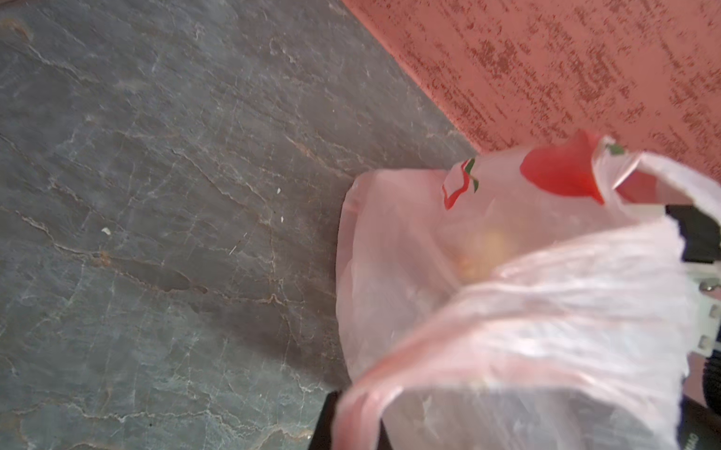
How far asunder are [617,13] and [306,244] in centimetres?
51.7

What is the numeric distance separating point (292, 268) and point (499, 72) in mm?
482

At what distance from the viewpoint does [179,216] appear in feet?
0.83

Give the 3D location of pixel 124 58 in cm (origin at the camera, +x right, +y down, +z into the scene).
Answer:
(-20.9, -13.8, 27.3)

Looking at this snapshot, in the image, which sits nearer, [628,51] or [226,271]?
[226,271]

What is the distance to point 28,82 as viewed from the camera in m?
0.22

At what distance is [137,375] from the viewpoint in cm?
20.3

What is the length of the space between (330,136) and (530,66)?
1.208 feet

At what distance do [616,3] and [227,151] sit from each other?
53.9cm

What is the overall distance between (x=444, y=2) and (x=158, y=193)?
1.625ft

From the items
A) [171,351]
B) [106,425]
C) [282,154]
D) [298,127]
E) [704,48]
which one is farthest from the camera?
[704,48]

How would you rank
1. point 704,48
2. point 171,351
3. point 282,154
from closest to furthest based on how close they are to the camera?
point 171,351 → point 282,154 → point 704,48

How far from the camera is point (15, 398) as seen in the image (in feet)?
0.55

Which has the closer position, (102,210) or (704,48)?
(102,210)

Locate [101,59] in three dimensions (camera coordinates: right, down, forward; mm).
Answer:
(-219, -132, 261)

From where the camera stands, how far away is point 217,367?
233 mm

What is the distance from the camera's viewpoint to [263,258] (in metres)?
0.28

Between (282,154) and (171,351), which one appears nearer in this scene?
(171,351)

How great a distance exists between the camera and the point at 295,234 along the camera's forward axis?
1.031 ft

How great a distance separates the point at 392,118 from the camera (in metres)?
0.49

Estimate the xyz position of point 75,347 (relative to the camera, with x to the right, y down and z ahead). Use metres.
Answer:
(-0.177, 0.071, 0.190)

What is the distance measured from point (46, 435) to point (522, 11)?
26.04 inches

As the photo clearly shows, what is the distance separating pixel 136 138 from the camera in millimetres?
255
